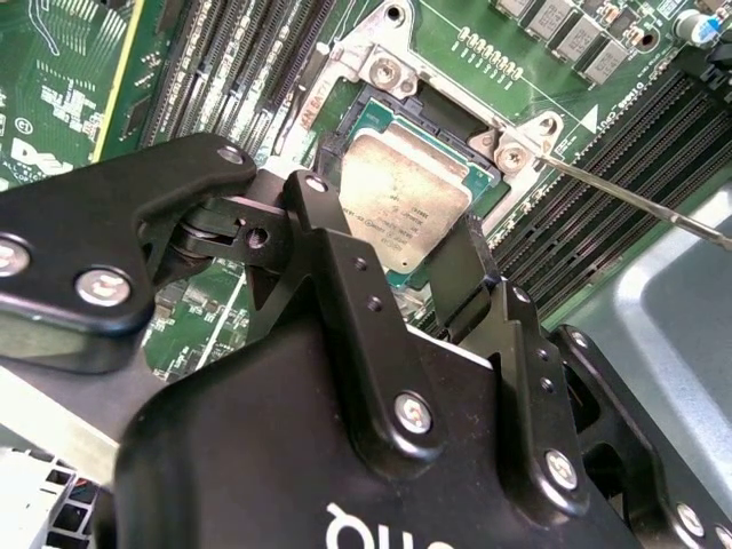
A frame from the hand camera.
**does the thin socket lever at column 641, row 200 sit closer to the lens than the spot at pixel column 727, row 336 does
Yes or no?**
yes

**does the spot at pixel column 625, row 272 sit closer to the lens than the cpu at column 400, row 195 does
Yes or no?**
no

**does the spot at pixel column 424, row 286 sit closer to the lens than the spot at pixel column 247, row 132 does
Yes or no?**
no

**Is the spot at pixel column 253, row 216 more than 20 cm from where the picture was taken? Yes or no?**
no

